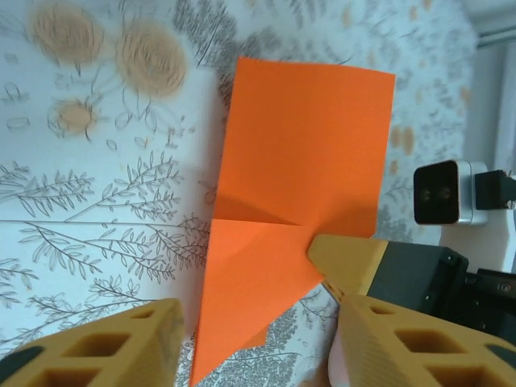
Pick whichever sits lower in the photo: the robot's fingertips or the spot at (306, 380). the spot at (306, 380)
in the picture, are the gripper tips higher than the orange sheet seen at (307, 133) no
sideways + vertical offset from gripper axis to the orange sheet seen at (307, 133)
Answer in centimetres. 2.8 centimetres right, 2.4 centimetres up
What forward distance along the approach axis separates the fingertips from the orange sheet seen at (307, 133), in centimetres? 11.2 centimetres
